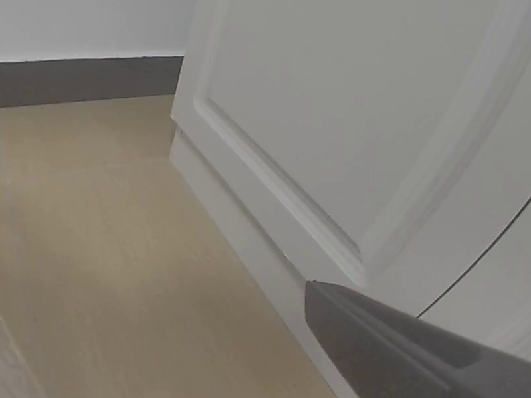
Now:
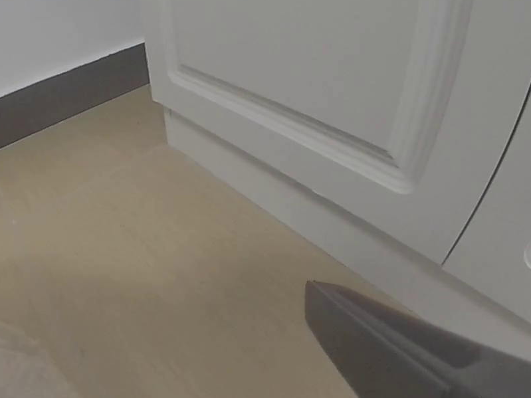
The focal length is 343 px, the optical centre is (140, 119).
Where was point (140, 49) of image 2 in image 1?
[177, 62]
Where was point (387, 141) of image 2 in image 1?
[360, 237]
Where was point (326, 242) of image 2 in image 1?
[277, 299]
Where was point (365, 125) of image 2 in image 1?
[347, 216]
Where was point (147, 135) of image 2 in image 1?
[153, 144]
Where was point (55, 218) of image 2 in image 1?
[46, 191]
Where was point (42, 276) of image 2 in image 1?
[19, 240]
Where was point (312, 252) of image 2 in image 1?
[262, 302]
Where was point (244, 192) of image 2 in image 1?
[222, 228]
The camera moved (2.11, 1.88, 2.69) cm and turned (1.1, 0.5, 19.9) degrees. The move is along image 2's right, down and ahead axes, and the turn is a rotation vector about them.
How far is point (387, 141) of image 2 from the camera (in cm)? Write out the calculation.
Same point in image 1: (360, 237)
Lens distortion: too large to triangulate
Estimated depth: about 22.2 cm
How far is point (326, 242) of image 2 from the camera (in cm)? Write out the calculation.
Same point in image 1: (277, 299)
Lens distortion: too large to triangulate
Estimated depth: about 32.9 cm
